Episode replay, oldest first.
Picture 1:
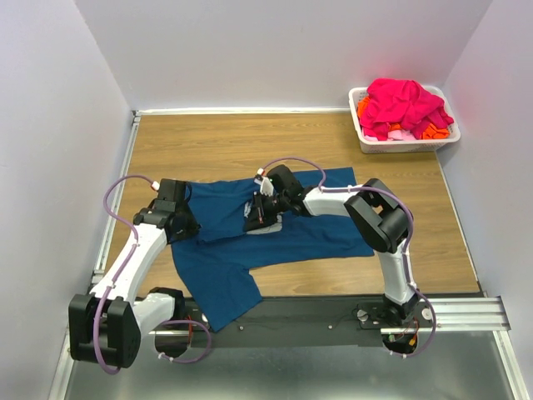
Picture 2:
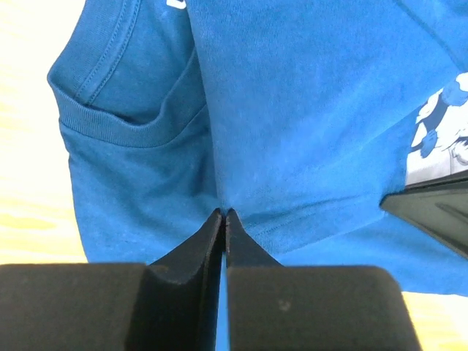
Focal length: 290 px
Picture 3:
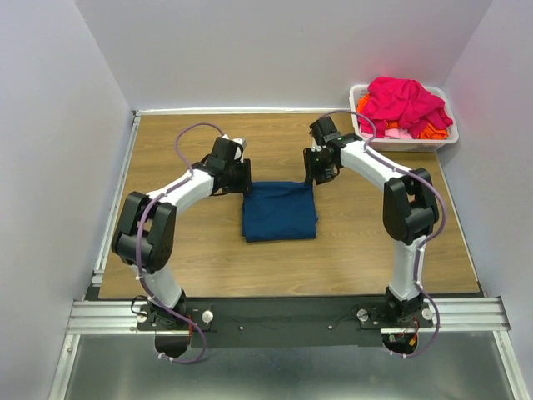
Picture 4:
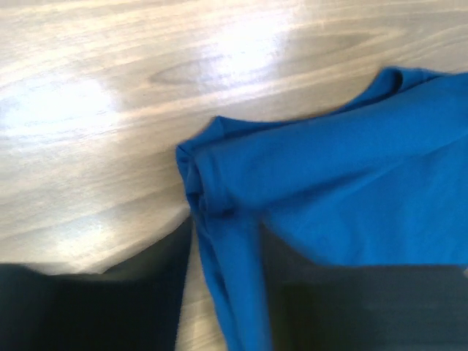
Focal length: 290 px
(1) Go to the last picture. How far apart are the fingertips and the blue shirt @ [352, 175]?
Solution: approximately 98 mm
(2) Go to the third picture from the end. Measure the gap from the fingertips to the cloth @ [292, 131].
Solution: approximately 73 mm
